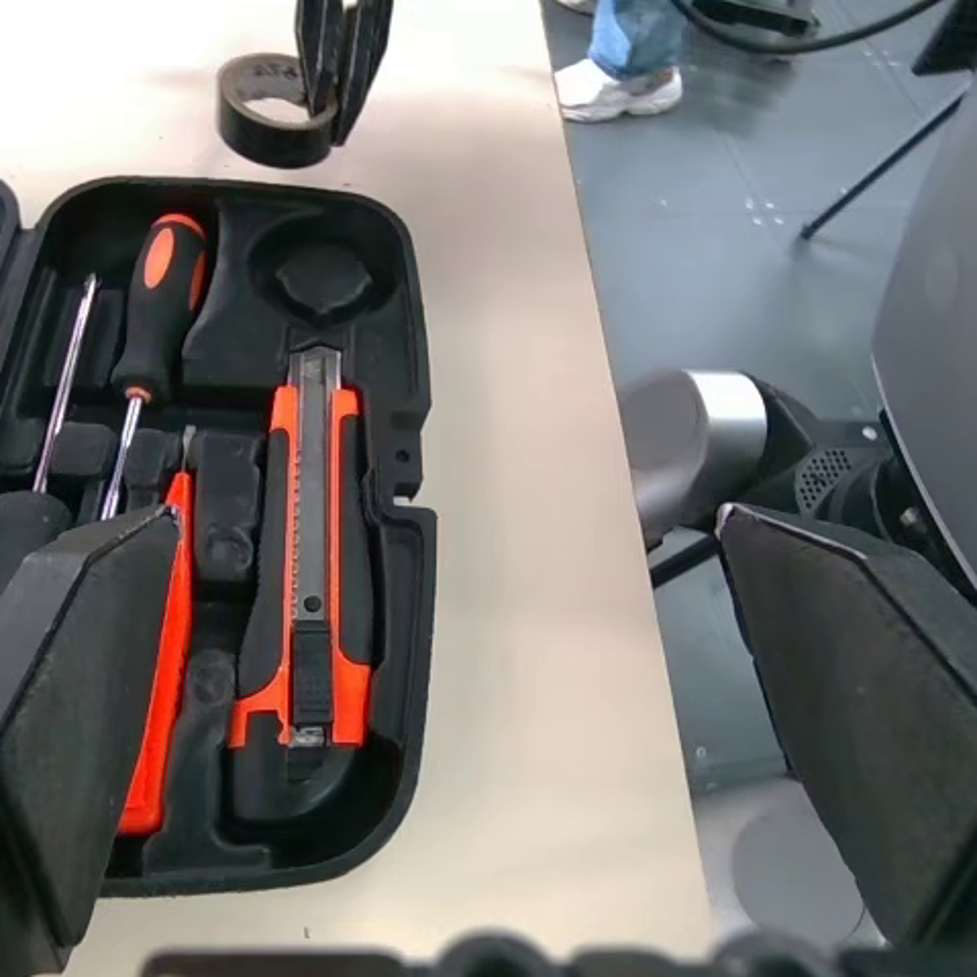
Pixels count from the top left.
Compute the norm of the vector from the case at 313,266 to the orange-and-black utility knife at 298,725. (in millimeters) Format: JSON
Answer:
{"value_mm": 174}
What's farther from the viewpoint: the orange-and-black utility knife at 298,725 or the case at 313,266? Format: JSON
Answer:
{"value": "case"}
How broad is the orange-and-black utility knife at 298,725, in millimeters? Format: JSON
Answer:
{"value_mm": 34}
